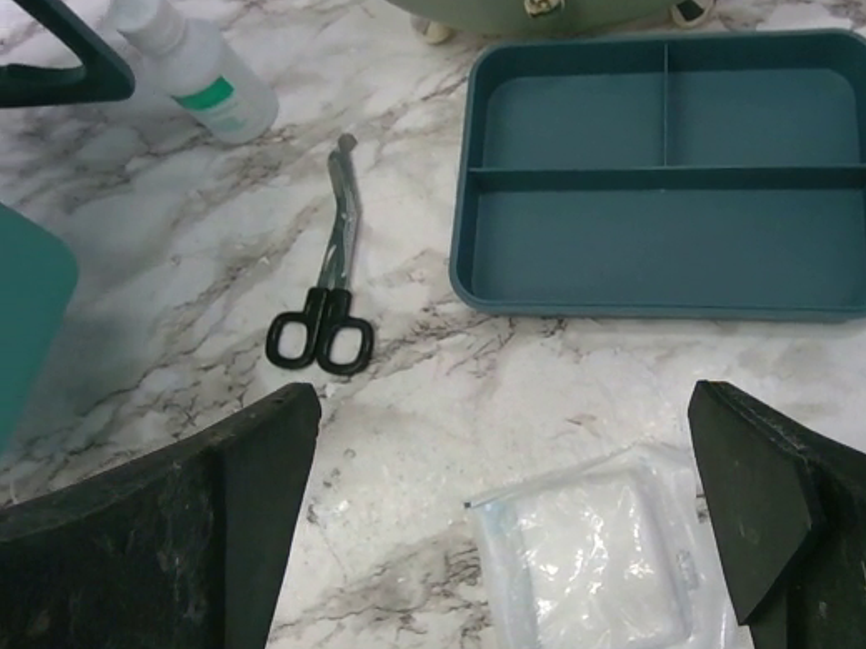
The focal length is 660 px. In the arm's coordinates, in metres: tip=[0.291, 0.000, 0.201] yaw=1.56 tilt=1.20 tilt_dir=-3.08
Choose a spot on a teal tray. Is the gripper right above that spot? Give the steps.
Teal tray: pixel (650, 177)
Where the gripper would land: (577, 465)
Offset right in the picture ~ 0.043 m
Offset up in the picture ~ 0.146 m
Picture right, in the arm's axes = (cos(yaw), sin(yaw)) = (cos(1.56), sin(1.56)) = (0.011, 1.000)
Picture up, in the arm's axes = (-sin(yaw), cos(yaw)) = (-1.000, 0.011)
Move = offset right * picture right + offset up * picture up = 0.043 * (0.011, 1.000) + 0.146 * (-1.000, 0.011) = (-0.146, 0.045) m
Target = tip + move = (0.291, 0.000) + (-0.146, 0.045) = (0.145, 0.045) m
Distance to move = sqrt((-0.146)**2 + 0.045**2) = 0.153 m
Lined up (within 0.02 m)? 0.153 >= 0.02, so no
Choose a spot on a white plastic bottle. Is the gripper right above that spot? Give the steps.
White plastic bottle: pixel (190, 60)
Where the gripper would land: (577, 465)
Offset right in the picture ~ -0.192 m
Offset up in the picture ~ 0.206 m
Picture right, in the arm's axes = (cos(yaw), sin(yaw)) = (cos(1.56), sin(1.56)) = (0.011, 1.000)
Picture up, in the arm's axes = (-sin(yaw), cos(yaw)) = (-1.000, 0.011)
Move = offset right * picture right + offset up * picture up = -0.192 * (0.011, 1.000) + 0.206 * (-1.000, 0.011) = (-0.208, -0.190) m
Target = tip + move = (0.291, 0.000) + (-0.208, -0.190) = (0.083, -0.190) m
Distance to move = sqrt((-0.208)**2 + (-0.190)**2) = 0.282 m
Lined up (within 0.02 m)? 0.282 >= 0.02, so no
